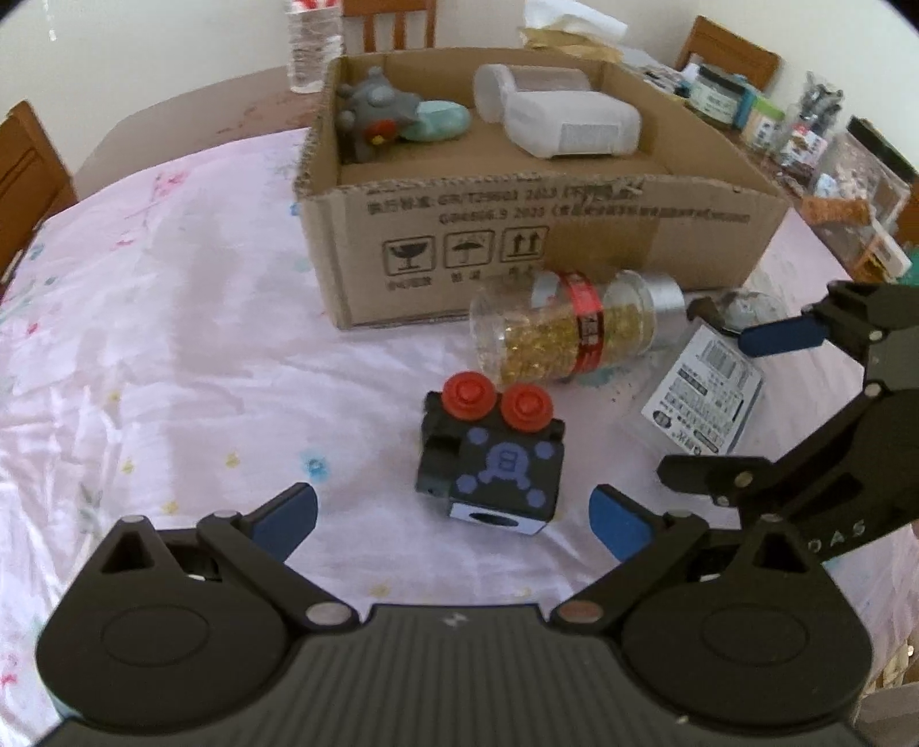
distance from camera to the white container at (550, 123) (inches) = 9.2
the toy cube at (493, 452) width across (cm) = 4.8
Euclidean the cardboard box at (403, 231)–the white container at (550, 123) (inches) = 6.3
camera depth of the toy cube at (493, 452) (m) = 0.138
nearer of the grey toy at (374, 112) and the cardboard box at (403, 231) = cardboard box
